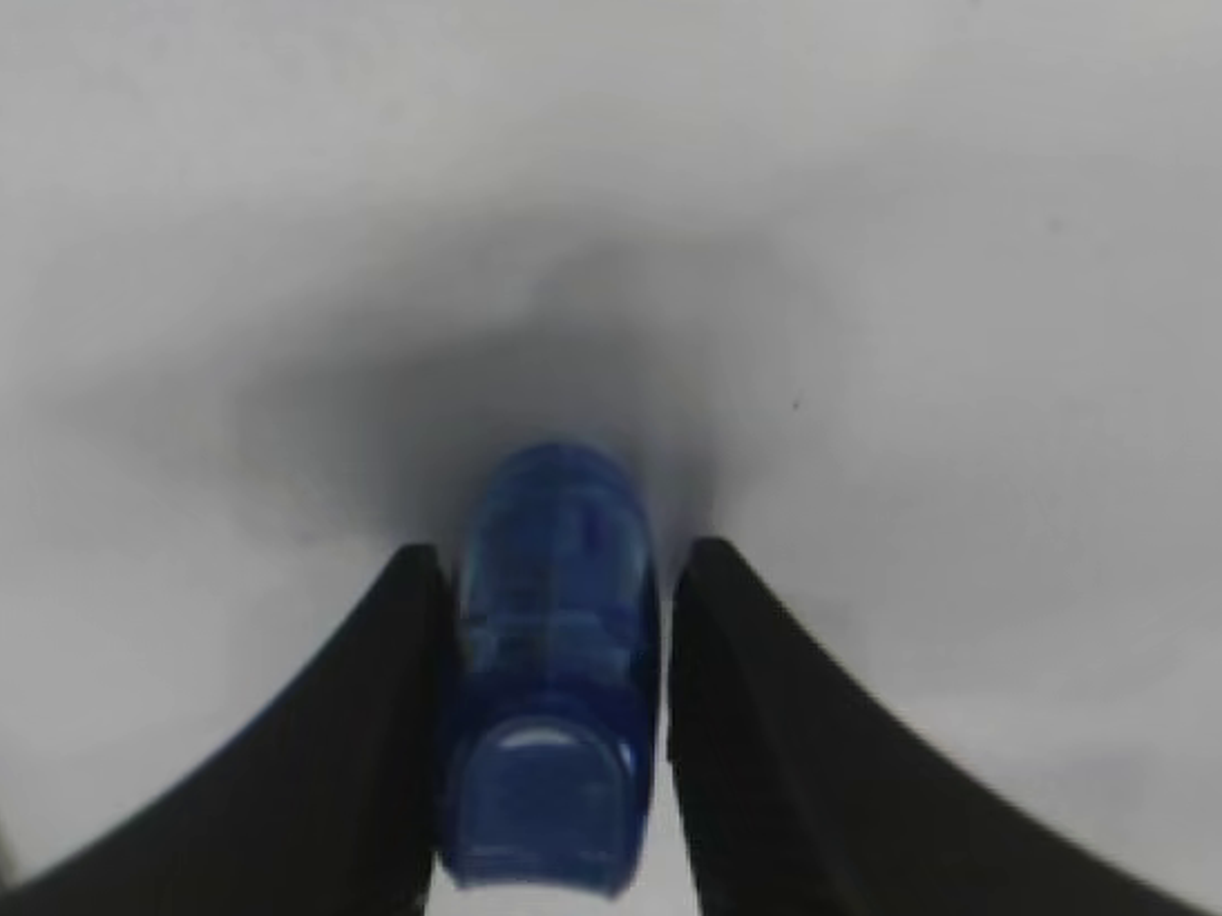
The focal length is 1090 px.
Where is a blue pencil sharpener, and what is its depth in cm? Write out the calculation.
Pixel: (548, 700)
Edge pixels: (458, 659), (659, 677)
Apparent span = √((659 - 458)² + (677 - 659)²) = 202 px
True span ≈ 1.8 cm
Distance from the camera = focal length × true span / apparent span = 1090 × 1.8 / 202 = 9.7 cm
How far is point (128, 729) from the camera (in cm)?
13.9
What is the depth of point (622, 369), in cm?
11.5
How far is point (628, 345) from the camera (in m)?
0.114
